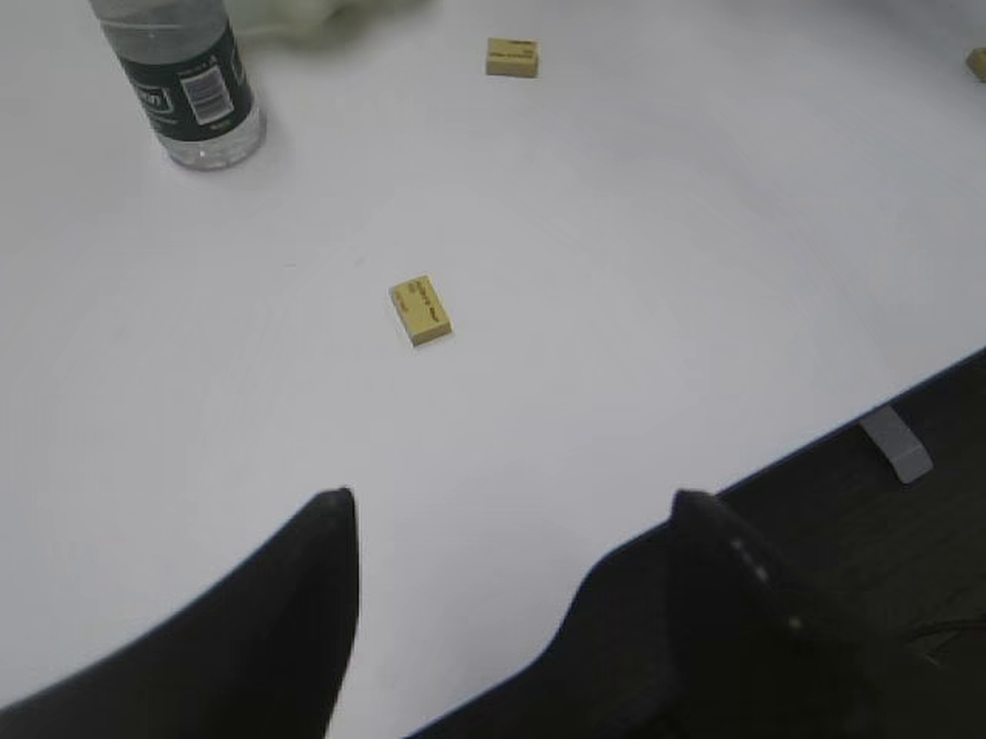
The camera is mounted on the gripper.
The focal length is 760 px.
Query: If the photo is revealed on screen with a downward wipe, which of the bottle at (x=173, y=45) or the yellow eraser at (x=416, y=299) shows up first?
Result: the bottle
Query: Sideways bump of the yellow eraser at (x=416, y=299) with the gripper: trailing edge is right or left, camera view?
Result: right
